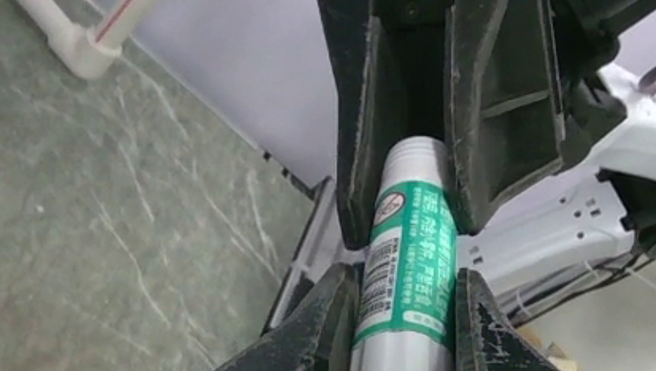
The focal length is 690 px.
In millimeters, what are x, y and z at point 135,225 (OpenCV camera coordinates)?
(-163, 36, 628)

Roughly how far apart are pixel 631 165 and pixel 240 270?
39.0 cm

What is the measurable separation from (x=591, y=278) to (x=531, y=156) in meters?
0.699

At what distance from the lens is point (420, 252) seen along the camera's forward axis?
0.134m

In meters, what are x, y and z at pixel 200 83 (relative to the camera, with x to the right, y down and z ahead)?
(-0.147, -0.122, 0.855)

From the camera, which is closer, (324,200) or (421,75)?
(421,75)

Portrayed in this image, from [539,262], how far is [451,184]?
1.364 feet

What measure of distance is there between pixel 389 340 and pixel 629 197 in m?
0.493

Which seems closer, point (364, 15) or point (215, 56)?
point (364, 15)

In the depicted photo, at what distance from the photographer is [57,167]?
0.609 m

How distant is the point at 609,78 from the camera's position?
0.381 m

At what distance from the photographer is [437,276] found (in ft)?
0.421

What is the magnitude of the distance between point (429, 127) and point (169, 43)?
663 millimetres

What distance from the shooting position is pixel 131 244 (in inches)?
24.08

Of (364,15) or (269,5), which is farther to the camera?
(269,5)

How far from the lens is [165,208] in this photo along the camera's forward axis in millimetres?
665

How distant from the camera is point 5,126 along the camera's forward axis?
0.598 meters

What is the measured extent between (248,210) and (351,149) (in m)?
0.583

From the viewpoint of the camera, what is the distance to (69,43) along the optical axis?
66.8cm

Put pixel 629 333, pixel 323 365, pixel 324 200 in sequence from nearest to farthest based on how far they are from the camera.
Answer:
pixel 323 365 < pixel 324 200 < pixel 629 333

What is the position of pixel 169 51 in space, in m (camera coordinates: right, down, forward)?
(-0.180, -0.156, 0.841)

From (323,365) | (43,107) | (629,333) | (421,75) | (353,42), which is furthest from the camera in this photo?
(629,333)

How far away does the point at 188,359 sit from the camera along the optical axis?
58.3 centimetres
